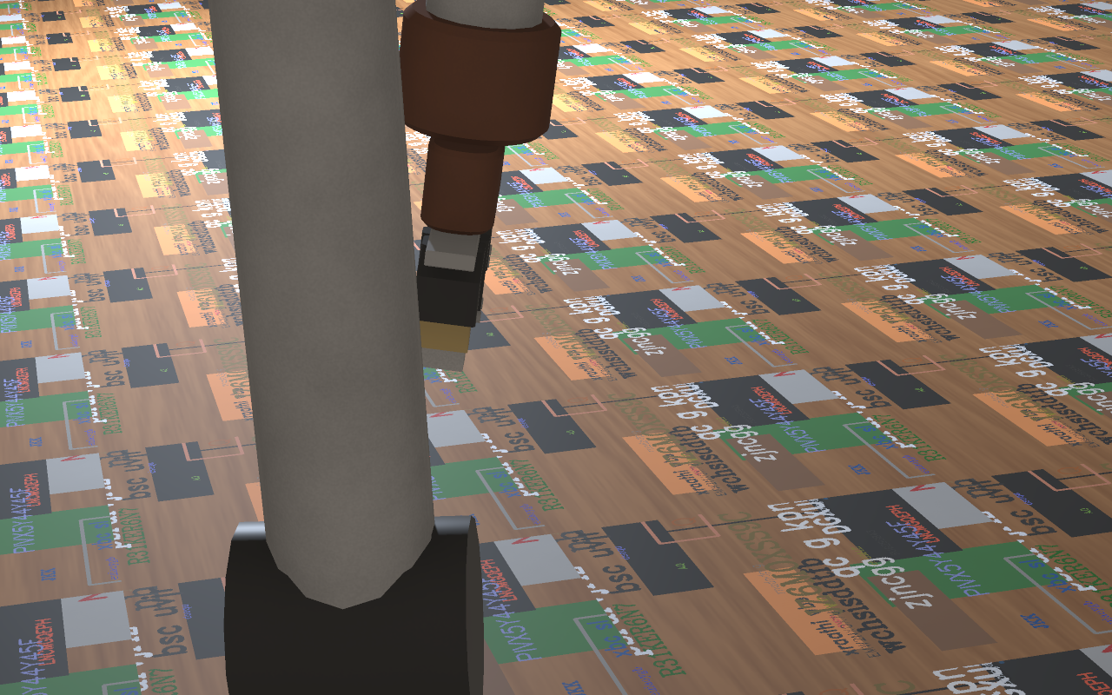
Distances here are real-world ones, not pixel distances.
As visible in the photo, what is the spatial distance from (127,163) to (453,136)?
110.4cm

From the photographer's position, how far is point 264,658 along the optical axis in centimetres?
58.2

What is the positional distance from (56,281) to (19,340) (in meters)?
0.142

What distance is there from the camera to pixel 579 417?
1200mm

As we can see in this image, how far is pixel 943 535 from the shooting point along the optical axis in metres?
1.017

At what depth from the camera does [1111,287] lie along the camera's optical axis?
4.590 feet

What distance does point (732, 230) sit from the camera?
1.580 meters

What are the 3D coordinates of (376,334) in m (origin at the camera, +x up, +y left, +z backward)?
(0.003, 0.044, -0.557)

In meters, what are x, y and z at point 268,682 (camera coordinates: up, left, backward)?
(-0.086, 0.074, -0.584)

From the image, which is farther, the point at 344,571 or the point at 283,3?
the point at 344,571

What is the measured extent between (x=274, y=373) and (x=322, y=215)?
0.046 meters

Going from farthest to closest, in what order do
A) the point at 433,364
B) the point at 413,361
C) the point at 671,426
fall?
the point at 671,426 → the point at 433,364 → the point at 413,361

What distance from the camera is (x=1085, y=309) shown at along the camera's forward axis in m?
1.354

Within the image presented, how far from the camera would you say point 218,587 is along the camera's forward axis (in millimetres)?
995

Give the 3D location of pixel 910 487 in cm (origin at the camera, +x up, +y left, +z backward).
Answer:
(-6.7, -16.9, -107.7)

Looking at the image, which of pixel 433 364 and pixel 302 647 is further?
pixel 433 364

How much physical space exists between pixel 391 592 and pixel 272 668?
3.6 centimetres

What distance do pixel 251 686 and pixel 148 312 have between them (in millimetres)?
880

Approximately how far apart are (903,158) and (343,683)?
1265 millimetres

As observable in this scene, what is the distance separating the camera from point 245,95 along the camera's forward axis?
0.534 metres

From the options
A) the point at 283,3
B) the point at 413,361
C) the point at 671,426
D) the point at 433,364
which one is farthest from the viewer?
the point at 671,426

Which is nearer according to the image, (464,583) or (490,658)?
(464,583)

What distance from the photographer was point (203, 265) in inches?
61.00
